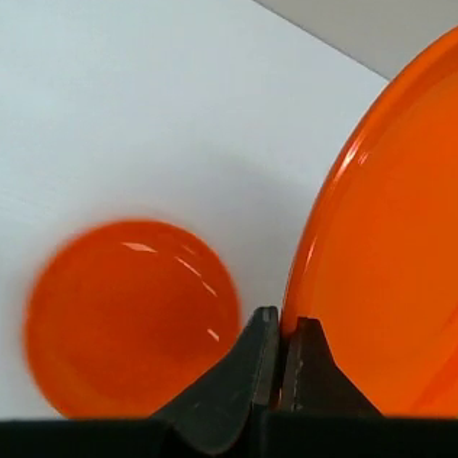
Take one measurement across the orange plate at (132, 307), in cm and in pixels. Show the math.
Real size ≈ 14.9 cm
Edges: (40, 385), (209, 249)
Size in the image = √((209 - 40)² + (385 - 249)²) = 217 px
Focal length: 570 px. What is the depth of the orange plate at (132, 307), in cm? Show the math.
Distance from the camera = focal length · real size / size in the image = 570 · 14.9 / 217 = 39.1 cm
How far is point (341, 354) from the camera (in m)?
0.176
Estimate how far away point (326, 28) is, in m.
0.493
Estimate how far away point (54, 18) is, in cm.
39.5
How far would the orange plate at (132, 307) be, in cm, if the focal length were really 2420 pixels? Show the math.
Distance from the camera = focal length · real size / size in the image = 2420 · 14.9 / 217 = 166.2 cm
